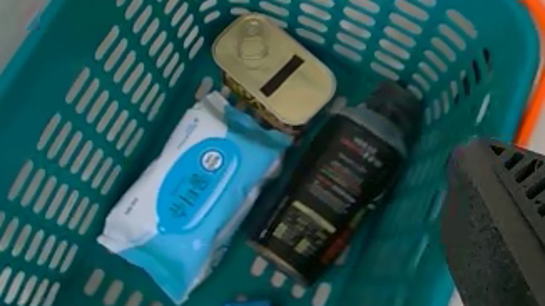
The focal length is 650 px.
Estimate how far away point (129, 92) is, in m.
0.479
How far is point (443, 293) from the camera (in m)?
0.310
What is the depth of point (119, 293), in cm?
51.0
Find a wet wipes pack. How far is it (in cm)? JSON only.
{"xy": [174, 223], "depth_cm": 47.7}
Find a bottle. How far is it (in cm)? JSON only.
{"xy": [351, 161], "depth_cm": 47.2}
